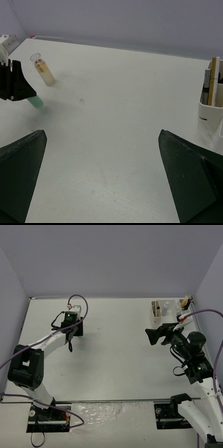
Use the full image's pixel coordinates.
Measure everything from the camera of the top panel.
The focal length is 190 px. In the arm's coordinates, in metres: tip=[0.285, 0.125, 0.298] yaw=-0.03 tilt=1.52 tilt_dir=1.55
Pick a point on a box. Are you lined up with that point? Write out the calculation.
Box: pixel (216, 100)
Spot straight below the gripper: (135, 207)
Error right in the image: about 0.184 m
Error up in the image: about 0.163 m
Image right, in the arm's axes = (cos(yaw), sin(yaw)) = (cos(-0.03), sin(-0.03)) = (1.000, -0.030)
Image up, in the arm's axes = (-sin(yaw), cos(yaw)) = (0.030, 1.000)
Move = error right * image right + error up * image up = 0.184 * (1.000, -0.030) + 0.163 * (0.030, 1.000) = (0.189, 0.157) m
New position = tip + move = (0.285, 0.125) + (0.189, 0.157) = (0.474, 0.282) m
Length of the move = sqrt(0.189^2 + 0.157^2) = 0.246 m
Lined up (within 0.02 m)? 0.246 >= 0.02, so no
